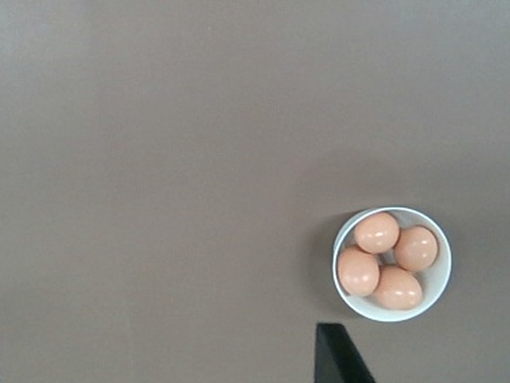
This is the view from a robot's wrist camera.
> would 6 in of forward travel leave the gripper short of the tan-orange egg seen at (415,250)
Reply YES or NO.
YES
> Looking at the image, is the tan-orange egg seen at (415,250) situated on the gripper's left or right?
The tan-orange egg seen at (415,250)? right.
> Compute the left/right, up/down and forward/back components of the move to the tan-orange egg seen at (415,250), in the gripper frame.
Move 9.1 in to the right, 3.7 in down and 14.2 in forward.
